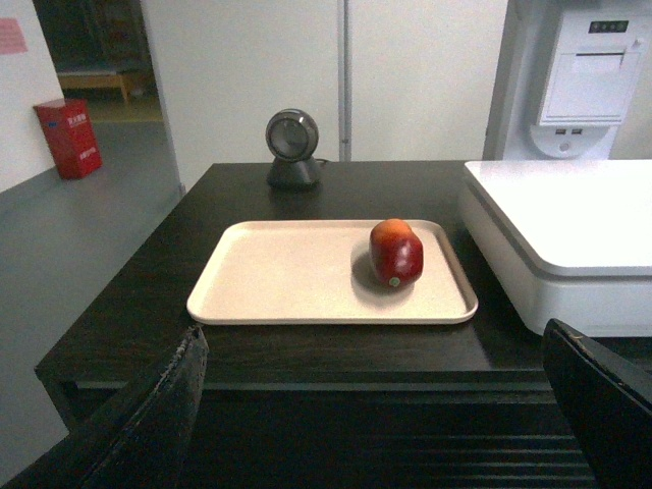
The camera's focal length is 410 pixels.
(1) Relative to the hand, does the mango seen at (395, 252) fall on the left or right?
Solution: Should be right.
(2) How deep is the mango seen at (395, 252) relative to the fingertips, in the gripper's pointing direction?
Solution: 29.9 cm along the approach axis.
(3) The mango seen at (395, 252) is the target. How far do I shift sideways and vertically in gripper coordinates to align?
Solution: Move 5.6 cm right and 14.9 cm down.
